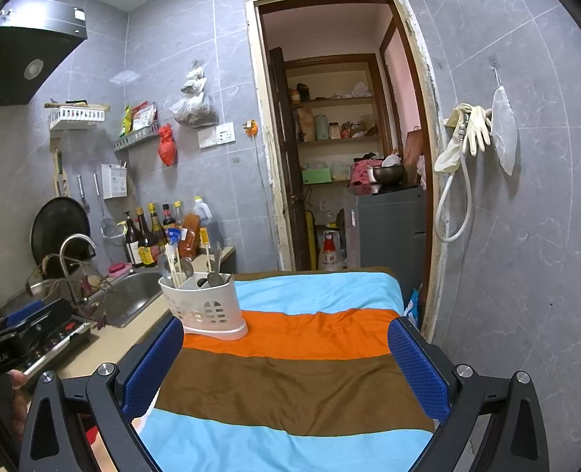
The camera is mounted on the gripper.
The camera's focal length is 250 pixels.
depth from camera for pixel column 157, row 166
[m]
1.060 m
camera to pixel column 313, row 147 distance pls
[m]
2.222 m
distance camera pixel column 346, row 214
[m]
1.734 m
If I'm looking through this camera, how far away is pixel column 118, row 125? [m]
0.960 m
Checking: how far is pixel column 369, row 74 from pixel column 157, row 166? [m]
1.977 m
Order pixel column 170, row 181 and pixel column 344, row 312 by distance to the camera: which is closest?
Pixel column 344, row 312
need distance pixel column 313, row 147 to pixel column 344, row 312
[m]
1.982 m
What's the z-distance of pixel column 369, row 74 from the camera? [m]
1.847 m
